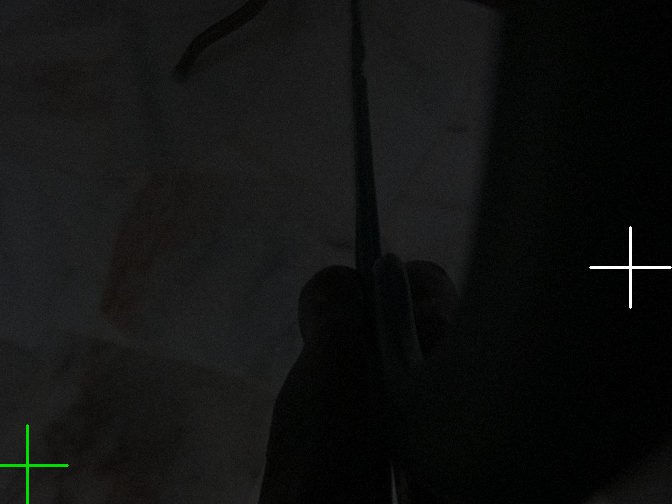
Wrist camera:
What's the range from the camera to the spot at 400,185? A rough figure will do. 62 centimetres
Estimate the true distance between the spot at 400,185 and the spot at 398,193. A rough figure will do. 1 centimetre
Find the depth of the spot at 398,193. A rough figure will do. 62 centimetres
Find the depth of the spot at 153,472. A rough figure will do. 64 centimetres
